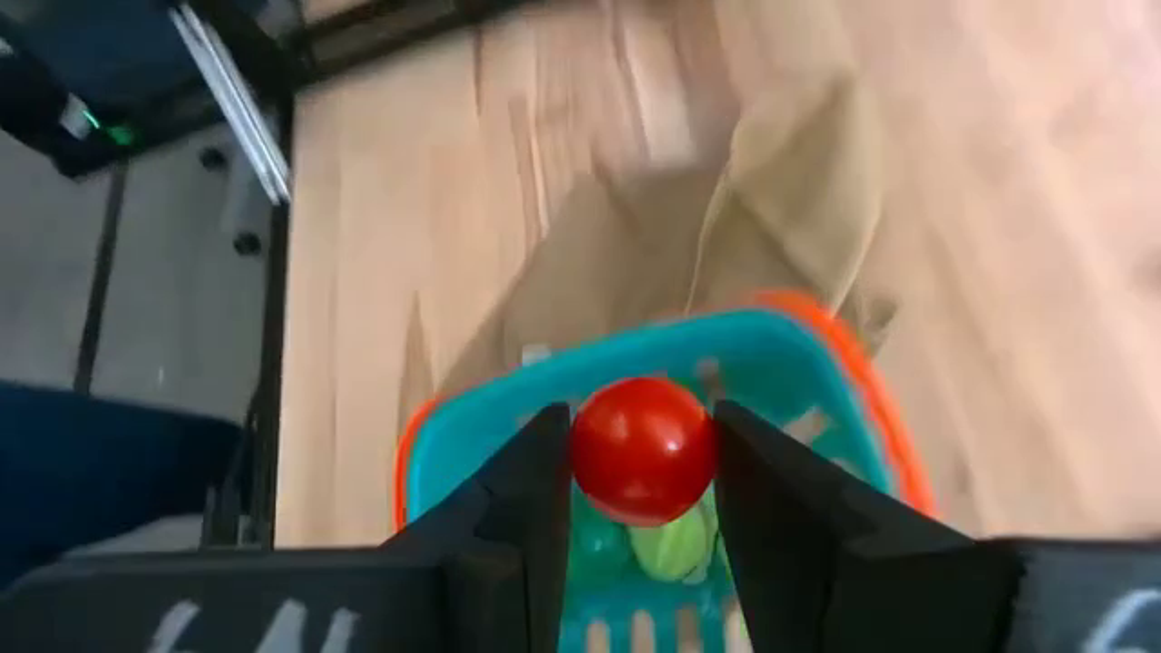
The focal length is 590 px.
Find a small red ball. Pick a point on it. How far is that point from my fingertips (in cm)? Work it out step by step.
Where the fingertips would meet: at (648, 427), depth ≈ 10.9 cm
Small red ball: at (643, 447), depth ≈ 9.2 cm
Ahead = object depth − fingertip depth = 9.2 − 10.9 = -1.7 cm
Right of the fingertips ≈ -0.2 cm
Down from the fingertips ≈ 0.0 cm
Straight-line distance = √(ahead² + right² + down²) = √((-1.7)² + (-0.2)² + 0.0²) = 1.7 cm
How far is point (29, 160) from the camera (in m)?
2.210
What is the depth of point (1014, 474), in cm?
29.8
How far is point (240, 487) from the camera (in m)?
0.431
